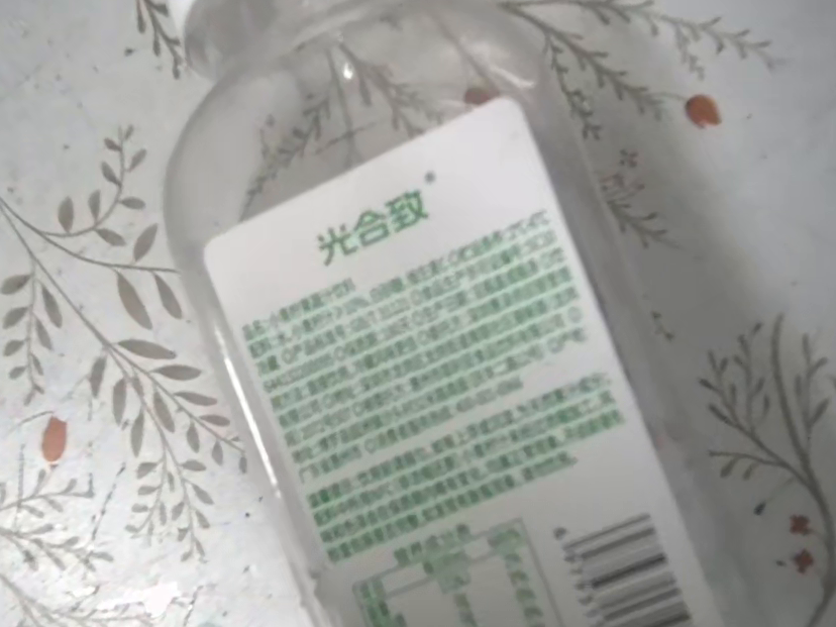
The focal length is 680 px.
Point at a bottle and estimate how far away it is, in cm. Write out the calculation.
Location: (399, 255)
Edge pixels: (244, 420), (626, 271)
Size in the image = √((626 − 244)² + (420 − 271)²) = 410 px
True size ≈ 6.1 cm
Depth = focal length × true size ÷ size in the image = 680 × 6.1 ÷ 410 = 10.1 cm
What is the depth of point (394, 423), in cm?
10.4
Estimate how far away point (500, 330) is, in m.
0.100
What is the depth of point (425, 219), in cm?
10.1
